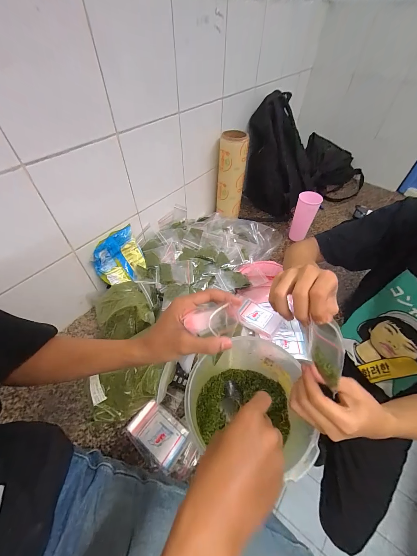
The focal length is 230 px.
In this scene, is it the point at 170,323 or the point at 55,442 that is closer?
the point at 170,323

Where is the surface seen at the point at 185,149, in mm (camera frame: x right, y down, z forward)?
(-70, -392, 696)

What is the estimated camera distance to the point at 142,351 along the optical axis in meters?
0.306

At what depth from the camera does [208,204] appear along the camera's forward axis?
0.883 m

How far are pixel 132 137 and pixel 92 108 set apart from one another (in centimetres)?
23.2

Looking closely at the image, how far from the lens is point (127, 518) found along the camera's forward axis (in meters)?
0.318

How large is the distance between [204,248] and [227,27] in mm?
529

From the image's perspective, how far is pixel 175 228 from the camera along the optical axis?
0.768 meters

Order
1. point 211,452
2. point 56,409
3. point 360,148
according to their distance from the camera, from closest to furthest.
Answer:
point 211,452, point 56,409, point 360,148

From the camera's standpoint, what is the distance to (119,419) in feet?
1.607

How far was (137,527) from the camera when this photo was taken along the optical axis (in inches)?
12.36

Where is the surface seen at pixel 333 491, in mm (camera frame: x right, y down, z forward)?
(355, 608, 649)

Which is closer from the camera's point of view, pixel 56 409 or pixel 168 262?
pixel 56 409

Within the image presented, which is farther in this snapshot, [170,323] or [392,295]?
[392,295]

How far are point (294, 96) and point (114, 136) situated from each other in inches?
33.54

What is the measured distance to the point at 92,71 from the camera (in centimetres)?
39.6

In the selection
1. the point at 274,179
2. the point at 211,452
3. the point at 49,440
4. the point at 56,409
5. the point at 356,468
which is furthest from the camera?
the point at 274,179

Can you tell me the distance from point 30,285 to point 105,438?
0.396 m

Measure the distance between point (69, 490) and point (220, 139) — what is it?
0.884 metres

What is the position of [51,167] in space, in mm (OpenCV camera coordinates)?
(-348, -246, 505)

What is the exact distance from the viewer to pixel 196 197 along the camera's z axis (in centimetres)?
83.1

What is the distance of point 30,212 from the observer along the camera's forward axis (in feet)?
1.459

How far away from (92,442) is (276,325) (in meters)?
0.489
